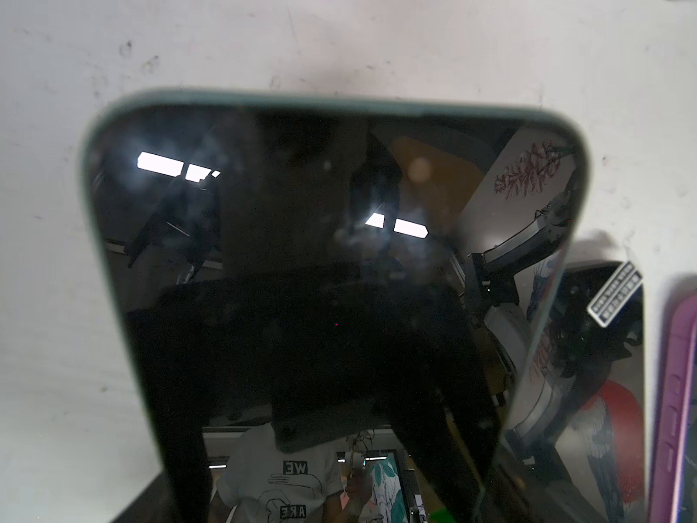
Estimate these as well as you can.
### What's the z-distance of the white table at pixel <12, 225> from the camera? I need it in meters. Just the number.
0.077

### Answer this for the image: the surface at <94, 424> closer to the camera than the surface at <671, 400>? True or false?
true

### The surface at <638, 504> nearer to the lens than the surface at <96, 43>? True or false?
false

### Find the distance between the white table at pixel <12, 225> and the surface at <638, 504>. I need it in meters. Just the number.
0.238

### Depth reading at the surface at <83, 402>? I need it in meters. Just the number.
0.086

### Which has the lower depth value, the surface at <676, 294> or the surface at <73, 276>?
surface at <73, 276>

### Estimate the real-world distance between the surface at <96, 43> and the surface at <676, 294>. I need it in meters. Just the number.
0.211

